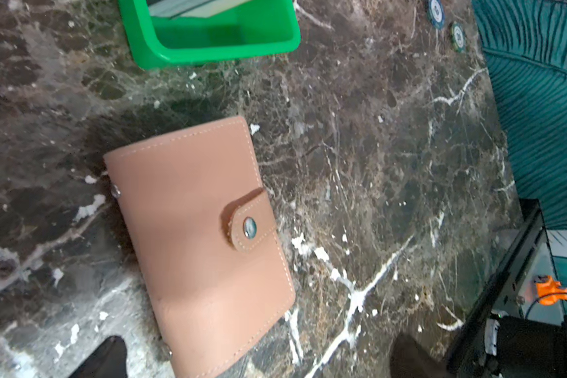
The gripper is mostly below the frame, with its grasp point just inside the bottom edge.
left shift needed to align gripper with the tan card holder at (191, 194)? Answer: Yes.
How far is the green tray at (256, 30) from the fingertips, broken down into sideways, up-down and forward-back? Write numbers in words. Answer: Right zero centimetres, up six centimetres, forward sixteen centimetres.
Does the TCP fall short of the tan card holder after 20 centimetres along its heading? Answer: No.
